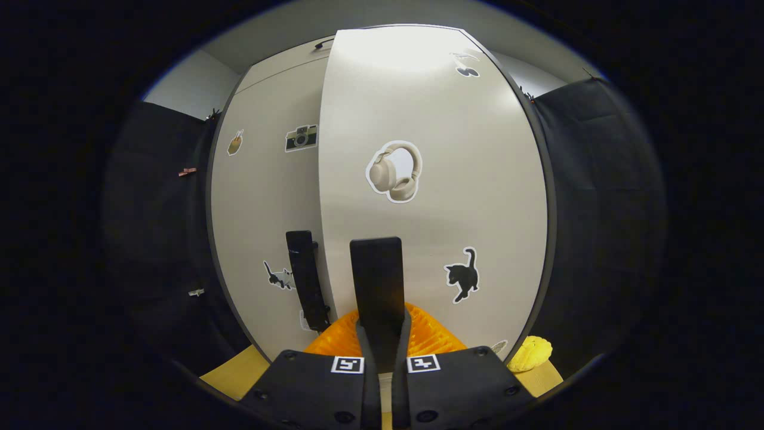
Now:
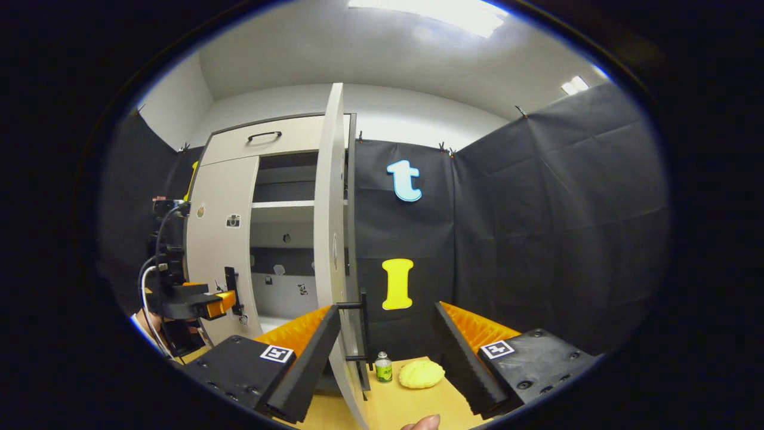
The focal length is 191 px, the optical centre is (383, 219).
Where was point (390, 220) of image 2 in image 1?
hidden
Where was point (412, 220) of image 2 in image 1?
hidden
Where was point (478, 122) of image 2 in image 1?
[544, 69]
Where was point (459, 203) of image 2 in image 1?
[552, 149]
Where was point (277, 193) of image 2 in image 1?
hidden
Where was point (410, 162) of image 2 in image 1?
hidden
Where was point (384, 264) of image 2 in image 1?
hidden
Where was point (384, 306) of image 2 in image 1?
hidden
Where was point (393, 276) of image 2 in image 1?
hidden
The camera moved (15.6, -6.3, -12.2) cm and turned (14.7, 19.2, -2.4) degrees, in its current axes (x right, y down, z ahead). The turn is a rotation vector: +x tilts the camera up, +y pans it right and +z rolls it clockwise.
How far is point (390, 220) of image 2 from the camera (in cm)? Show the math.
Same point in image 1: hidden, so can't triangulate
Estimated depth ~ 97.8 cm
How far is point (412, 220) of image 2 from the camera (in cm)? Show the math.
Same point in image 1: hidden, so can't triangulate
Estimated depth ~ 101.2 cm
